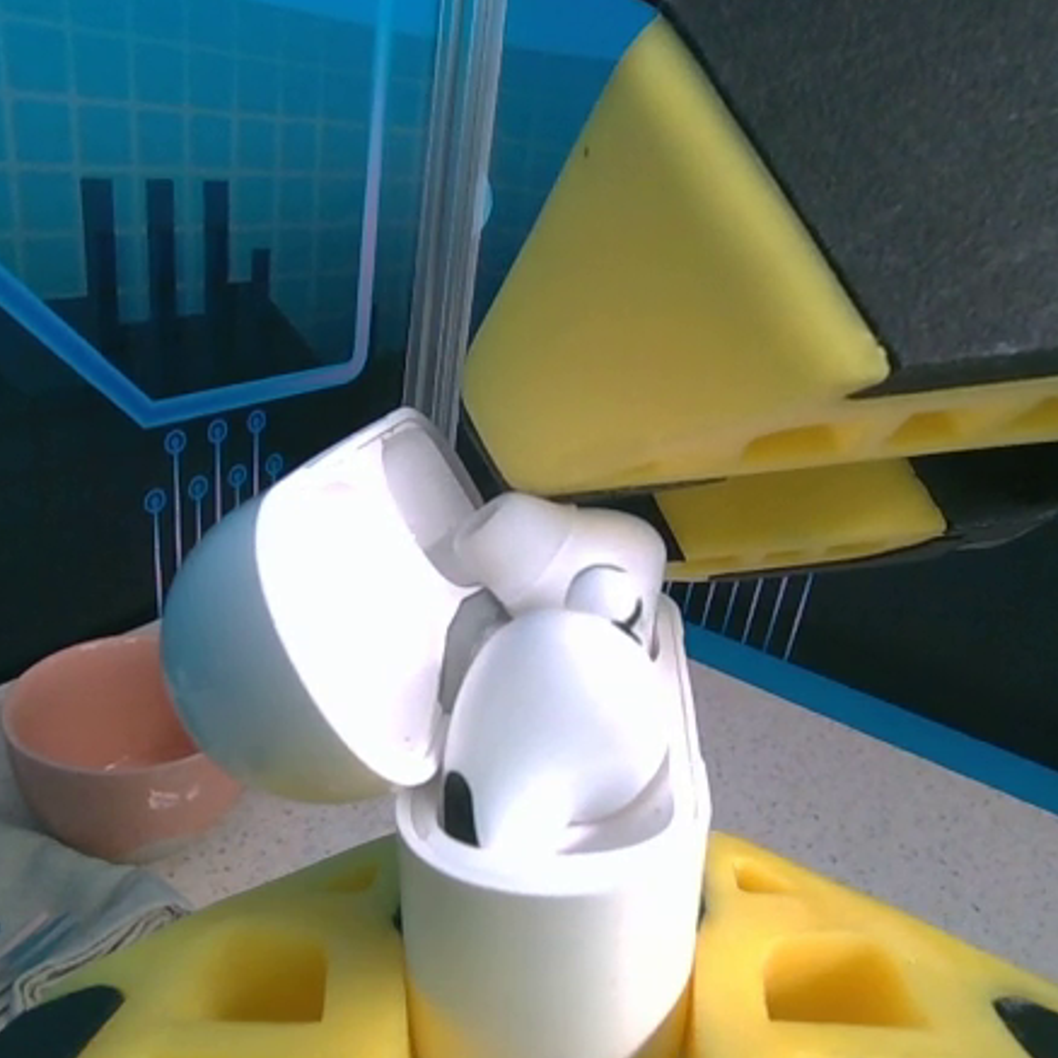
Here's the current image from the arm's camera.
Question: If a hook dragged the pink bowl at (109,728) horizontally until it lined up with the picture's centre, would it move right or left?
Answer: right

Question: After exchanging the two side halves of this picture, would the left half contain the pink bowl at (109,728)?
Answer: no

